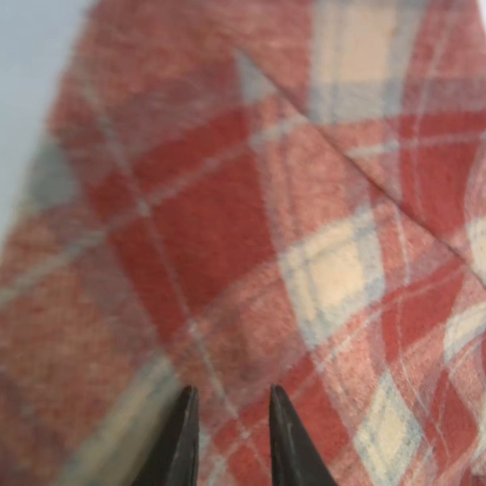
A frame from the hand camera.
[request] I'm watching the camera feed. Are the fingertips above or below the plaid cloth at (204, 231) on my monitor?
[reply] In the image, the fingertips are below the plaid cloth at (204, 231).
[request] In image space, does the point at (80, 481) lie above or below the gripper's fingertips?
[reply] In the shot, the point at (80, 481) is below the gripper's fingertips.
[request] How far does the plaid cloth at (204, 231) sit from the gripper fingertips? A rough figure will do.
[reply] About 2 inches straight-line.
